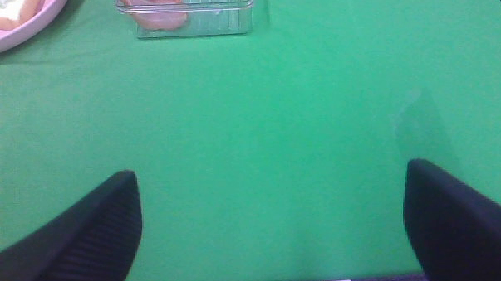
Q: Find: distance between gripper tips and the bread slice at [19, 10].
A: Estimated at 0.412 meters.
